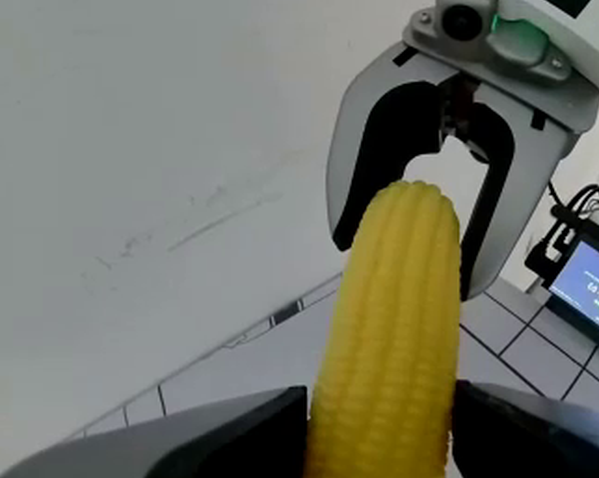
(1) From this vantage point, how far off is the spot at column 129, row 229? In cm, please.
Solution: 21.5 cm, roughly.
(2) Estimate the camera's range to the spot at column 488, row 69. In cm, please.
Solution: About 9.9 cm from the camera.
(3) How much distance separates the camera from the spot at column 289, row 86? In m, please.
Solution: It's about 0.215 m away.
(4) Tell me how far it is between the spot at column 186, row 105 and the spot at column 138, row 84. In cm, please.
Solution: I get 3.6 cm.
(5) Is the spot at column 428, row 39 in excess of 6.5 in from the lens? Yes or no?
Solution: No
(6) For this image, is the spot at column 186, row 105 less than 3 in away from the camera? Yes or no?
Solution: No
